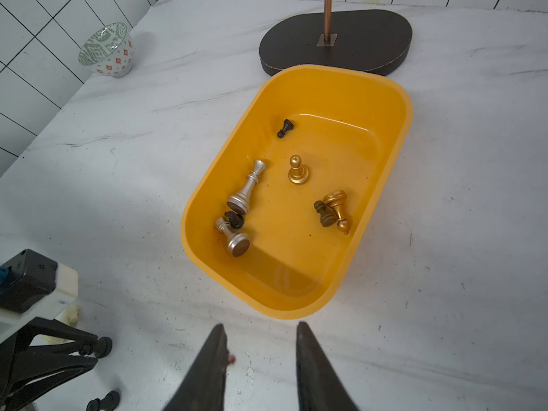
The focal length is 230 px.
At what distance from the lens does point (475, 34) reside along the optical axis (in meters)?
0.320

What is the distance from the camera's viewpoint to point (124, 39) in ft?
1.436

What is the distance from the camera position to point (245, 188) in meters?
0.279

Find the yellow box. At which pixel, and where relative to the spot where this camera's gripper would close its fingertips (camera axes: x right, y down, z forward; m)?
(298, 309), offset (0.024, 0.023, 0.082)

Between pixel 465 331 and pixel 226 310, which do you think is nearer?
pixel 465 331

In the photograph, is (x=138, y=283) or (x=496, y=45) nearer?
(x=138, y=283)

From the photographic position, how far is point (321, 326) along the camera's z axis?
227 millimetres

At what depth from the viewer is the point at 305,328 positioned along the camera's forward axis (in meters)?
0.091

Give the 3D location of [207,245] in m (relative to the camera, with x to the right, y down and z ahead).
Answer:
(-0.075, 0.041, 0.249)

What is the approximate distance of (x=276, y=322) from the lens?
236mm

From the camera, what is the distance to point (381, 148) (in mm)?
278

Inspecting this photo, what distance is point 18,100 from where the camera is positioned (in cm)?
45.8

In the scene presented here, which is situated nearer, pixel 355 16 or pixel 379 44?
pixel 379 44

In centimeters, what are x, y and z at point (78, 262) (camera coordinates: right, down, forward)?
(-28.7, 7.8, 31.8)

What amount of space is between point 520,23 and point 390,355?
40.8 cm

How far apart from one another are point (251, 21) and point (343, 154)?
1.149 ft

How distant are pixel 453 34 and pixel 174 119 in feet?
1.403

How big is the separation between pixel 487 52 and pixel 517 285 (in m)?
0.265
